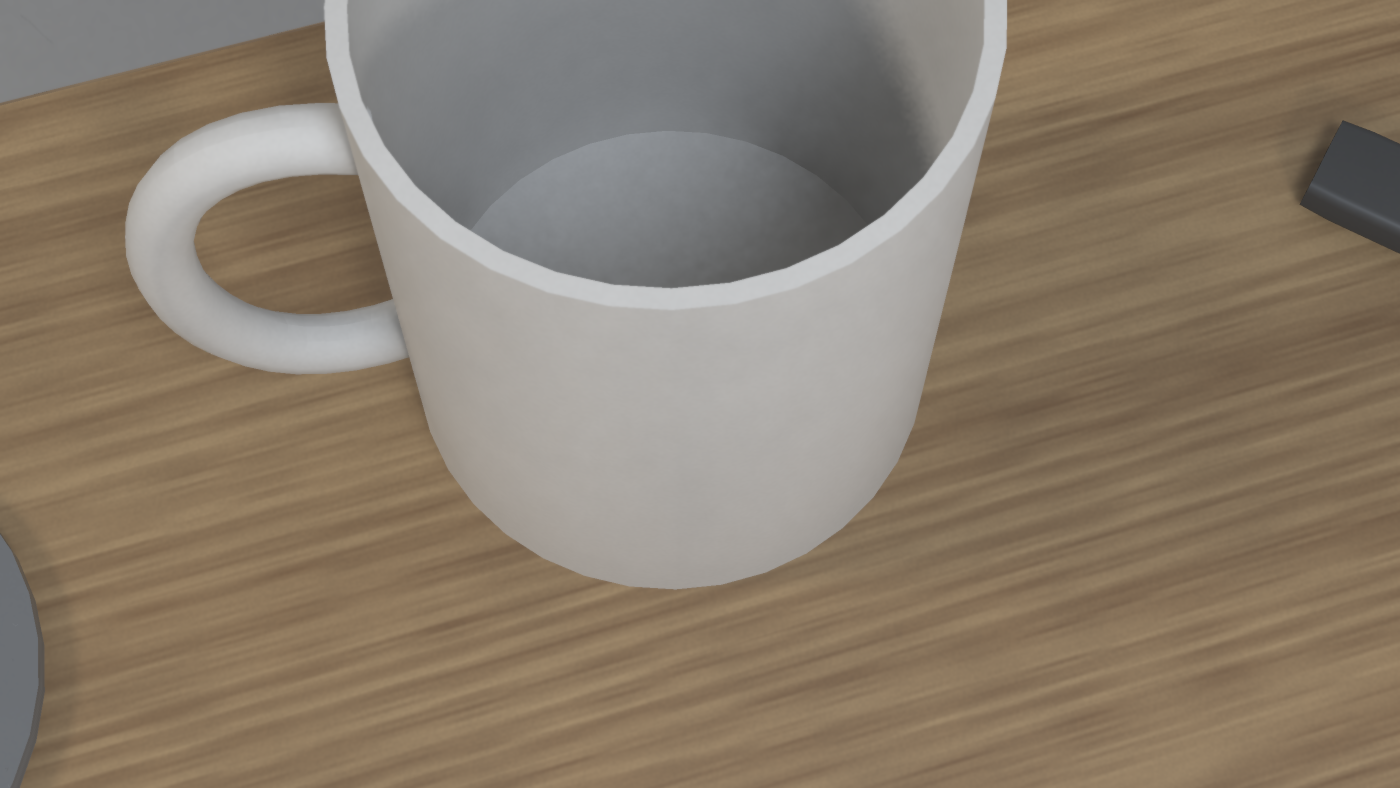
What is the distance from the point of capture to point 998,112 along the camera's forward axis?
0.412 m

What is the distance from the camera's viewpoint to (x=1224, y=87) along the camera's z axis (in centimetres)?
41.4

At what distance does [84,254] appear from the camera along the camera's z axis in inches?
15.69

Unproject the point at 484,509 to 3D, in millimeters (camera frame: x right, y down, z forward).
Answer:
(-37, 20, 376)

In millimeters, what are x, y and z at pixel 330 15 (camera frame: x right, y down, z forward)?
(-49, -50, 290)

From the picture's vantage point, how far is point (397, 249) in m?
0.299

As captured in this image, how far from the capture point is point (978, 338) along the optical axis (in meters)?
0.393

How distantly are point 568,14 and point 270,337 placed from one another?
0.237ft

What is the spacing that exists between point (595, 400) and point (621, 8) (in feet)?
0.301

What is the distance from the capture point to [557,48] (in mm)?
370

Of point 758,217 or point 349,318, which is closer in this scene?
point 349,318

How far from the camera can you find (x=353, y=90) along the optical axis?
0.285 m

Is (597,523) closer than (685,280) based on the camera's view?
Yes

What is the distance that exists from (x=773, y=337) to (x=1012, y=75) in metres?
0.148

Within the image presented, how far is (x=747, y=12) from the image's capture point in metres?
0.365

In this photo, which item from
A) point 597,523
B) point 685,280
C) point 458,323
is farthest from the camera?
point 685,280

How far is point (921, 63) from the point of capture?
0.336 meters

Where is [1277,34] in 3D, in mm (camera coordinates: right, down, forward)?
(110, -69, 419)

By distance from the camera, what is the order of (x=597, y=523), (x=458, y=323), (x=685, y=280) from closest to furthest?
(x=458, y=323)
(x=597, y=523)
(x=685, y=280)

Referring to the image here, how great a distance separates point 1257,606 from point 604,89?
0.144 meters

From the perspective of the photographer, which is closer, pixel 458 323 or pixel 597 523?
pixel 458 323

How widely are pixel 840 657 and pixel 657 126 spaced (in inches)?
4.11

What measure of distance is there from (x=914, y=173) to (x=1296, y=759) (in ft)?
0.380
